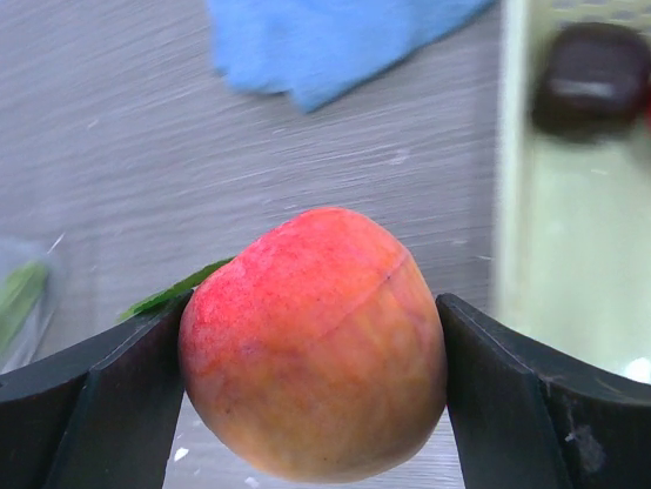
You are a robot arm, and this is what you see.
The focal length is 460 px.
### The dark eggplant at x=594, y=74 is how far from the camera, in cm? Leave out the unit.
22.3

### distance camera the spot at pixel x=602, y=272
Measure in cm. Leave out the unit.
25.7

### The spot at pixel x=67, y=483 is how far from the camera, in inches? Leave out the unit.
2.9

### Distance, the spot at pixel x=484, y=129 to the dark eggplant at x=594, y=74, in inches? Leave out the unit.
3.2

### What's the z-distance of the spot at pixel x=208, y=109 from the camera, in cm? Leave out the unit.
39.5

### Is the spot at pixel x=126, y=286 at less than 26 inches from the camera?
Yes

